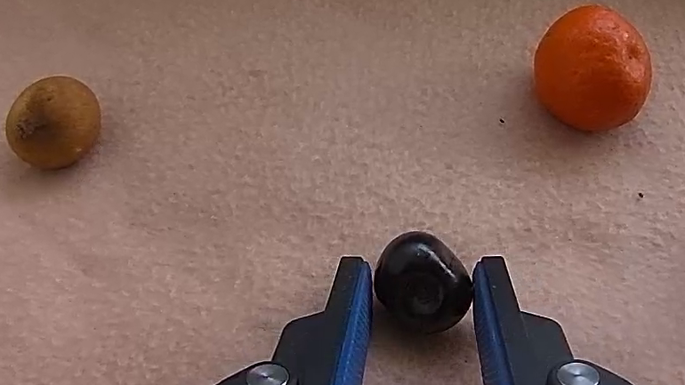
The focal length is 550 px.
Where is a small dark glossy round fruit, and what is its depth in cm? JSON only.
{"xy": [421, 283], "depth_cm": 11.8}
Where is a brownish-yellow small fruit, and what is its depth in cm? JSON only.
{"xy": [53, 123], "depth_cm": 12.6}
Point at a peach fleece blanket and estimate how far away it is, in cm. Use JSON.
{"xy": [256, 41], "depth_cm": 18.0}
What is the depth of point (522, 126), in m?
0.175
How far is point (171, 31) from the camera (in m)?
0.177
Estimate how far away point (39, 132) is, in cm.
12.5
